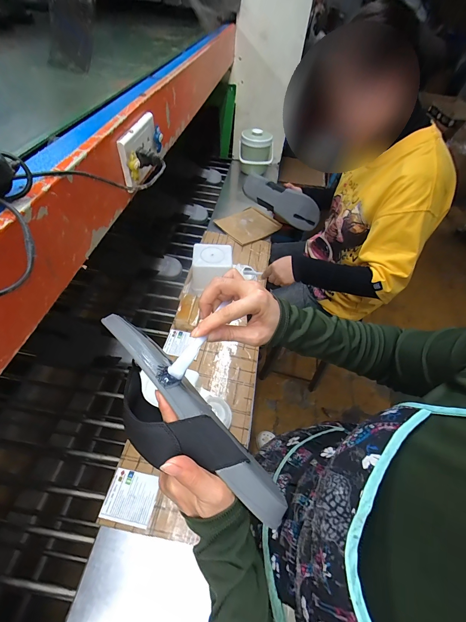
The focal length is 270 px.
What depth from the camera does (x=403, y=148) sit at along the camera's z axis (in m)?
0.61

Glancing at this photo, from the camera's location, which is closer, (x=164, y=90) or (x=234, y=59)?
(x=164, y=90)

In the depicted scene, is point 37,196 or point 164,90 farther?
point 164,90

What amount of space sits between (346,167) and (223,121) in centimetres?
83.8

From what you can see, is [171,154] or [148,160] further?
[171,154]

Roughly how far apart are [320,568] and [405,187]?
2.215 feet

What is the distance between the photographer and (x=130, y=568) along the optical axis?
0.44m

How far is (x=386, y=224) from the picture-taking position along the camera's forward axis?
2.046ft

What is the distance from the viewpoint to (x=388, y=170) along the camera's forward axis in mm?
635

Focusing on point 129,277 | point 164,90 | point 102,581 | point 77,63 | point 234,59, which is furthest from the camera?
point 234,59

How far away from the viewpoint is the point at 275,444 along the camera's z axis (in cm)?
47.4

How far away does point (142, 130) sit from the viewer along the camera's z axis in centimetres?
41.2

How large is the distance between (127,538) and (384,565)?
448 millimetres

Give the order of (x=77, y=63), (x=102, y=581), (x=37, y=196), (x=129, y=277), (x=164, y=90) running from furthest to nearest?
(x=129, y=277)
(x=164, y=90)
(x=102, y=581)
(x=77, y=63)
(x=37, y=196)

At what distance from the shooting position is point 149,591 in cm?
42.7

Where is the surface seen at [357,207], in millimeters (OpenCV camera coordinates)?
(321, -268, 701)

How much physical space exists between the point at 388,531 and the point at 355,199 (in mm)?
724

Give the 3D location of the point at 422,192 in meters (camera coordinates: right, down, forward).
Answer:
(0.398, -0.249, 0.569)

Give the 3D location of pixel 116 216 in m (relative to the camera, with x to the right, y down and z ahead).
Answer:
(-0.169, -0.138, 0.394)

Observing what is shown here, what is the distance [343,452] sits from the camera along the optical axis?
241 millimetres

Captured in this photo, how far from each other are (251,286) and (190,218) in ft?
2.97

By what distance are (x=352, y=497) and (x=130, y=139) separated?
47.5 centimetres

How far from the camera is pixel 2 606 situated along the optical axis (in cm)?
60.4
